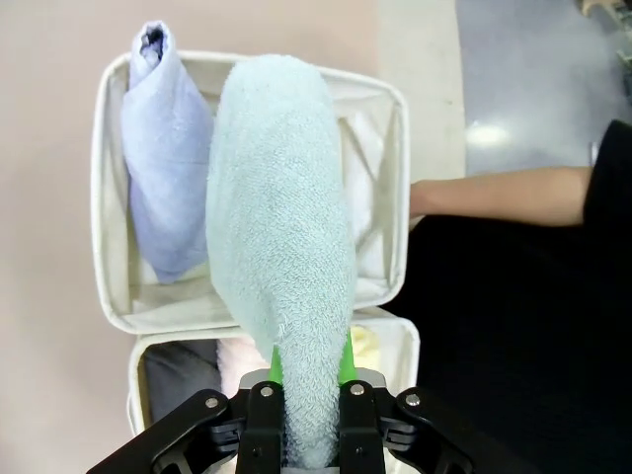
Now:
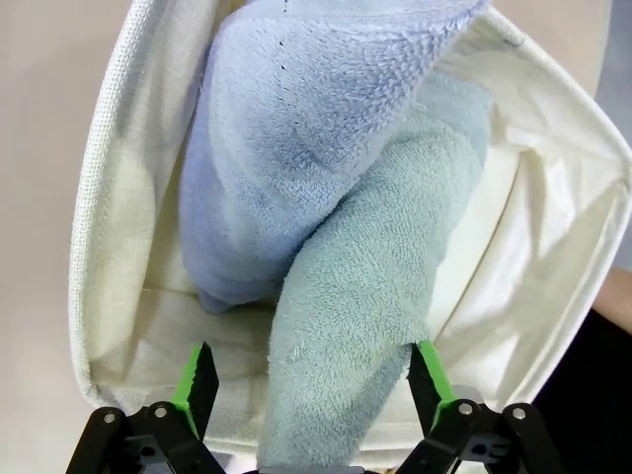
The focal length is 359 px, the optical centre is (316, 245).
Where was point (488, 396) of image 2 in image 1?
[378, 278]
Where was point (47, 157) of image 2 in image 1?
[42, 226]
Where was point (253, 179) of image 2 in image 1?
[167, 177]
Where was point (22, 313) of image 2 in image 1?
[45, 348]
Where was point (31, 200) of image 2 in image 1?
[37, 259]
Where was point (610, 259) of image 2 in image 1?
[409, 153]
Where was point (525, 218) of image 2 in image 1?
[358, 160]
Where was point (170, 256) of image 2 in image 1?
[138, 261]
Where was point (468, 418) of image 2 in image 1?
on the gripper
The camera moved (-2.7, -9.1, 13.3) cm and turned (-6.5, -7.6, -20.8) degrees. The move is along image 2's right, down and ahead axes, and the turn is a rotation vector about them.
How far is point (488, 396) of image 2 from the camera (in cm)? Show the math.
Same point in image 1: (378, 278)
Lens distortion: too large to triangulate
Depth ≈ 23.5 cm
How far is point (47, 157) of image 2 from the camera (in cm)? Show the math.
Same point in image 1: (42, 226)
Lens distortion: too large to triangulate
Depth ≈ 20.5 cm
